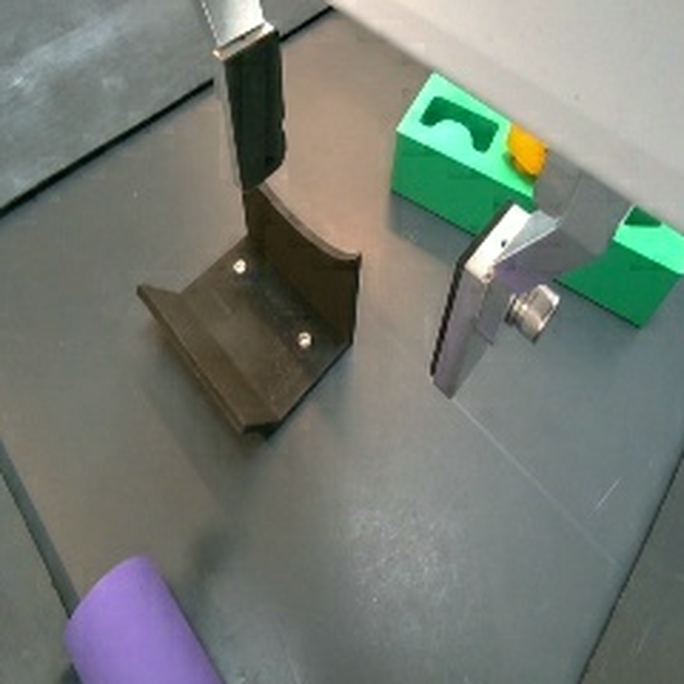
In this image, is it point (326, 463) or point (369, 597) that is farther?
point (326, 463)

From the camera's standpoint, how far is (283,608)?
0.857 feet

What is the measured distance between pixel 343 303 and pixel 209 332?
10.4 centimetres

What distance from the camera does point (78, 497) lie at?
0.927 feet

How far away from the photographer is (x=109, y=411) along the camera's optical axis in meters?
0.310

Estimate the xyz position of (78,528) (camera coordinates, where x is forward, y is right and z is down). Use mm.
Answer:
(274, -167, 89)

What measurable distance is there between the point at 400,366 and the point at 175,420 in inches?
6.55

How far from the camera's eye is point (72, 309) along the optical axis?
34.6cm

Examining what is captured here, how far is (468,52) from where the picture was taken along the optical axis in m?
0.074

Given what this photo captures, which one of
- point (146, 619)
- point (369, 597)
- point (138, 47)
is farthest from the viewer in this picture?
point (138, 47)

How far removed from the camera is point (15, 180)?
385 millimetres

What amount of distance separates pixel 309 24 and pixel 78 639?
536 millimetres

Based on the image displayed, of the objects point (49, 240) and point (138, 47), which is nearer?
point (49, 240)

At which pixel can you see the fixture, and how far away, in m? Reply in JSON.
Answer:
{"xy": [260, 320], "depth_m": 0.341}

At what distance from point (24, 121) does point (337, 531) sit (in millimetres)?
388

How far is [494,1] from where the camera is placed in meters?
0.069

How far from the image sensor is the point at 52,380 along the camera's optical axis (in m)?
0.318

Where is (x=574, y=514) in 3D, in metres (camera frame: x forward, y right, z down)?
(0.295, 0.152, 0.085)
